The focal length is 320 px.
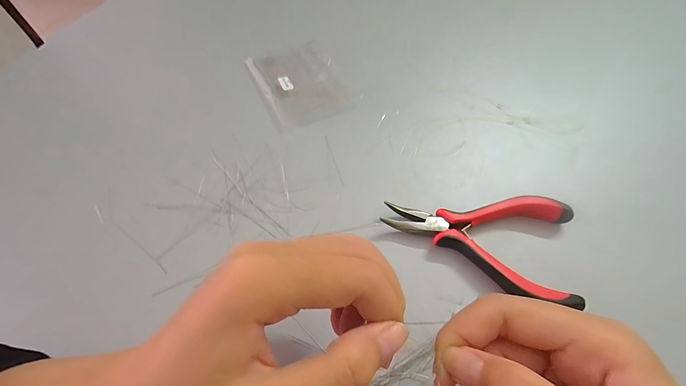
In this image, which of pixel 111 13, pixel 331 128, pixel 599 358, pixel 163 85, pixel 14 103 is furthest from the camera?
pixel 163 85

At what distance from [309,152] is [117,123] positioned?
1.151 feet

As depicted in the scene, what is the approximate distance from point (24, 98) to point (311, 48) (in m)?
0.422

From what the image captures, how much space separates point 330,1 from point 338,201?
51.0cm

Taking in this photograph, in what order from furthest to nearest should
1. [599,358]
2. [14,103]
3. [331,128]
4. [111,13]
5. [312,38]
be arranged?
[312,38]
[111,13]
[14,103]
[331,128]
[599,358]

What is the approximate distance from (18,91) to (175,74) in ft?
0.633

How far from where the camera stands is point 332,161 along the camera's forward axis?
0.248 m

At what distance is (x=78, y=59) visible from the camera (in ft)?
1.227

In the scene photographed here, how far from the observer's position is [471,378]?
0.375ft

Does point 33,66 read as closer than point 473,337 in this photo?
No

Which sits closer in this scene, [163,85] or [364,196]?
[364,196]

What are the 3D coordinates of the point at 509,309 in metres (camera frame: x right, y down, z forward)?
(0.065, 0.046, 0.124)

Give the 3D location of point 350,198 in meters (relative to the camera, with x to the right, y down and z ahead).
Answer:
(0.005, 0.004, 0.228)

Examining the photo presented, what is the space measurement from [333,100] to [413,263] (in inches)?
6.27

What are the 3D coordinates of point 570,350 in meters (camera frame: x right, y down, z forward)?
(0.083, 0.058, 0.116)

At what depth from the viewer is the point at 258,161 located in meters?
0.247

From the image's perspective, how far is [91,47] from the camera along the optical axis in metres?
0.389

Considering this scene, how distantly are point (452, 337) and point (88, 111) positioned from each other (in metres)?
0.486

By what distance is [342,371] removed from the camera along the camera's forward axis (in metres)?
0.100

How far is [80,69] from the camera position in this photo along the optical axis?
0.377 meters

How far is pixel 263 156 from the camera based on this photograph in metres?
0.250

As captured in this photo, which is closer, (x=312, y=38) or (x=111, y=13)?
(x=111, y=13)

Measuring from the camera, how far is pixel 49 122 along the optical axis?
357mm
